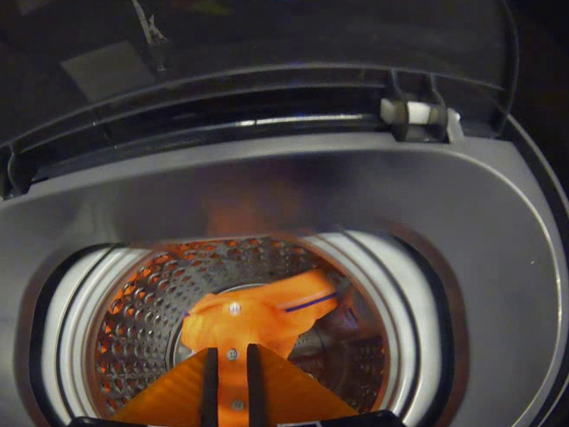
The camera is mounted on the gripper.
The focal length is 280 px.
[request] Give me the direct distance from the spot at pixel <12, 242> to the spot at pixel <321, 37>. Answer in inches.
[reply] I'd say 8.4 inches.
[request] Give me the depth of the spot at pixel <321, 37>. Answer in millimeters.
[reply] The depth is 92 millimeters.
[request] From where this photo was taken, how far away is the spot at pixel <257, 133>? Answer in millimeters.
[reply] I'd say 116 millimeters.
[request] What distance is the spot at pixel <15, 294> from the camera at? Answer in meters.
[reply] Its depth is about 0.118 meters.
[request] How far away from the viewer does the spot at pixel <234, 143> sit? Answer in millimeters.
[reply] Depth: 113 millimeters.
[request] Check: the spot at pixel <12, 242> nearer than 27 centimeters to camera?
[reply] Yes
